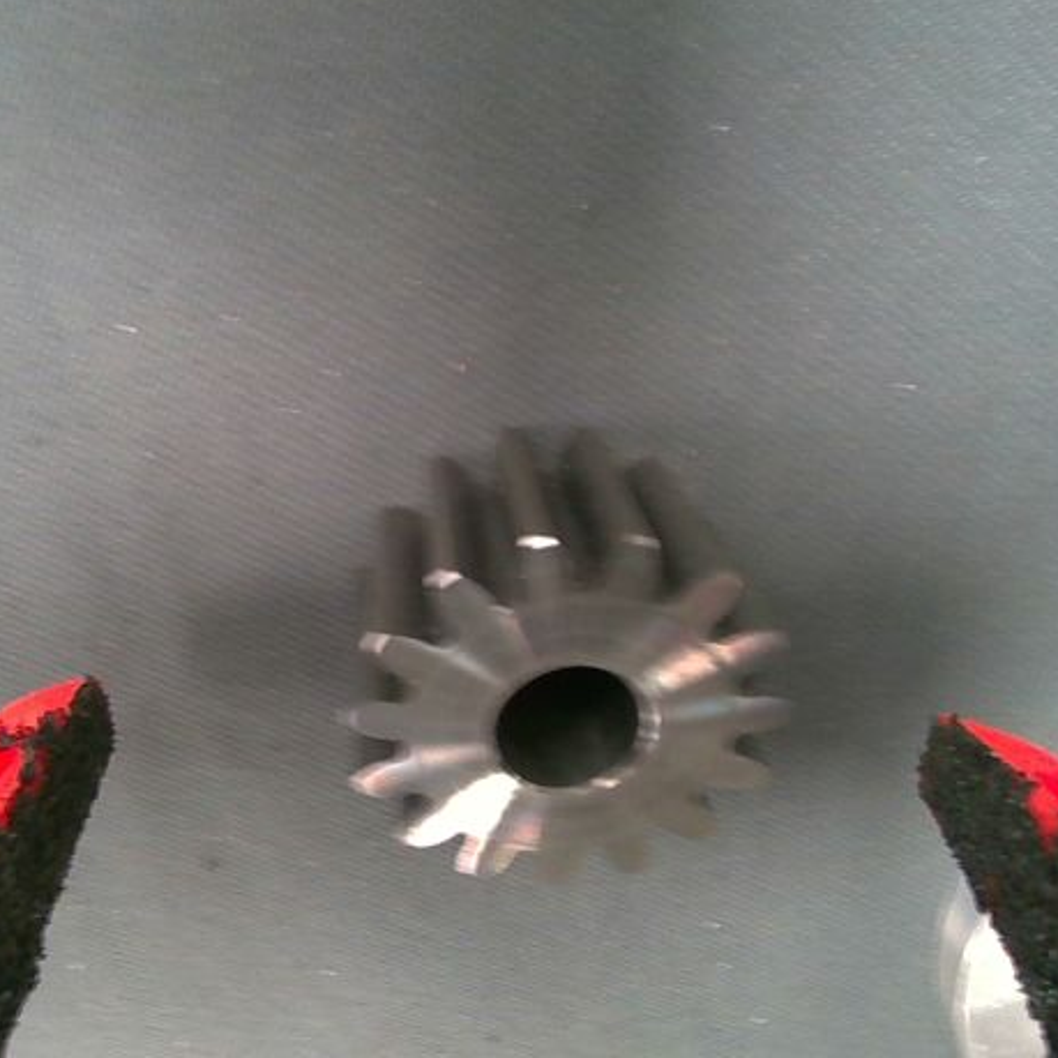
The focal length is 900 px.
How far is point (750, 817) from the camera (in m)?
0.12
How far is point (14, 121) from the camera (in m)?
0.08
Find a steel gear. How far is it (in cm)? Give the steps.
Position in the image: (563, 722)
Opposite edges: (365, 654), (771, 654)
Span in pixels = 771 − 365 = 406 px
True span ≈ 3.7 cm
Distance = focal length × true span ÷ span in pixels = 900 × 3.7 ÷ 406 = 8.2 cm
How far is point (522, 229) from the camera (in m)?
0.09
